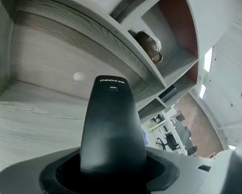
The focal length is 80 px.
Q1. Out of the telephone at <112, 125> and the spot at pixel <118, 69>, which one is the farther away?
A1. The spot at pixel <118, 69> lies farther out.

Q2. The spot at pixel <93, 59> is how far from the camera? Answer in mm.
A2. That's 295 mm.

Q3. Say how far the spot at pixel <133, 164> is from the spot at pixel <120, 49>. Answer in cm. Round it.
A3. Just about 33 cm.

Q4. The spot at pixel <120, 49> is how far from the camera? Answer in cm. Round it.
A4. About 29 cm from the camera.

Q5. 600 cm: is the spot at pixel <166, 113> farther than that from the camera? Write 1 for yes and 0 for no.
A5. 0

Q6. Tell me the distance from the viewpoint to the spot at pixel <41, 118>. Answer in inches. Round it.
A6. I'd say 7 in.

